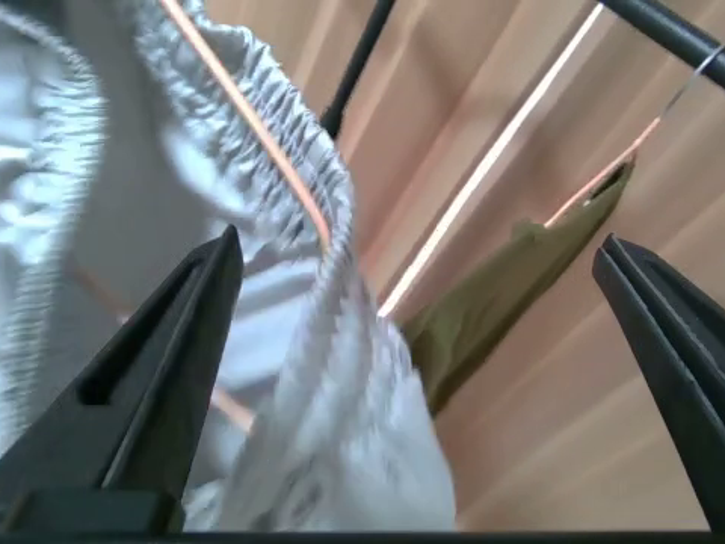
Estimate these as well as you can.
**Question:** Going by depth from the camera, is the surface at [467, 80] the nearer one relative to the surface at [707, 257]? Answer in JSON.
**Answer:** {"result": false}

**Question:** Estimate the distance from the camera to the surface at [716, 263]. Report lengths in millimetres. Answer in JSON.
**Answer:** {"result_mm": 547}

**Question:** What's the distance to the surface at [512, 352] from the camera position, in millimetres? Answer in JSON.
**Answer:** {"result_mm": 776}

